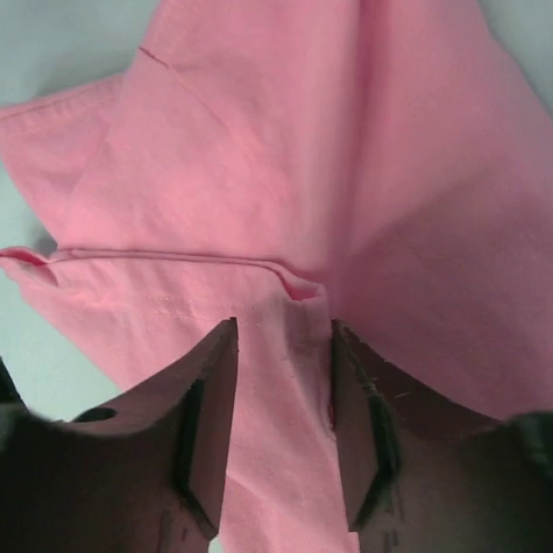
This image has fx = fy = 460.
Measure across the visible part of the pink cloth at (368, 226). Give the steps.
True size ≈ 18.0 cm
Opposite edges: (122, 387), (545, 112)
Size in pixels = √((545 − 122)² + (387 − 112)²) = 505 px
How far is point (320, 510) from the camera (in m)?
0.16
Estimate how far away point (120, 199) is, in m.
0.18
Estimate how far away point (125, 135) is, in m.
0.17
